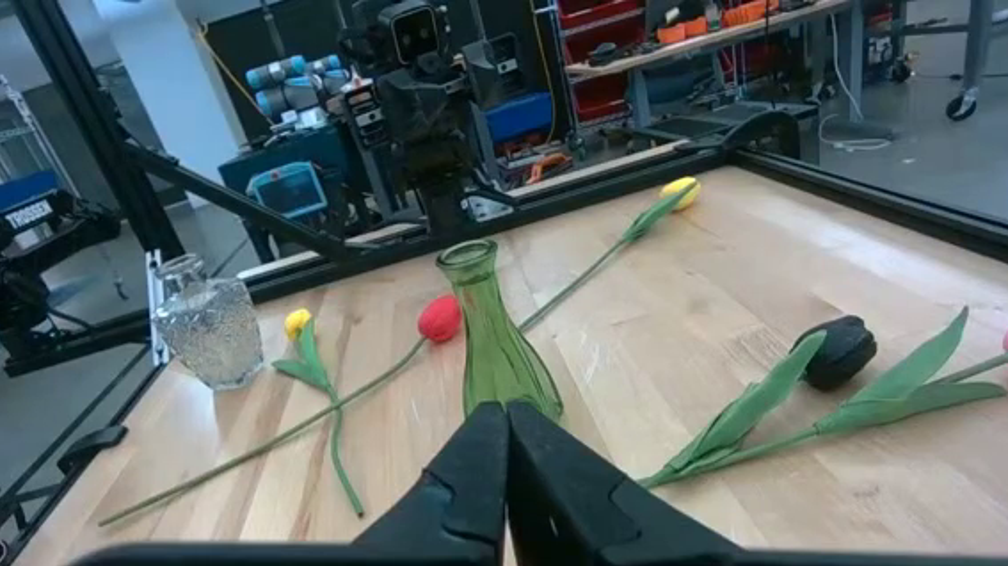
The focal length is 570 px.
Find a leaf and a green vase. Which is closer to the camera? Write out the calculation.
Leaf: pixel (719, 442), depth ≈ 30.3 cm
Green vase: pixel (505, 371), depth ≈ 34.2 cm
Comparison: 30.3 < 34.2
Closer: leaf
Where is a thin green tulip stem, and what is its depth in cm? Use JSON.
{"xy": [377, 381], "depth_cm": 48.4}
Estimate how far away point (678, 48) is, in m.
2.798
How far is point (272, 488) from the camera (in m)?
0.394
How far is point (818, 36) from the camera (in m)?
3.462
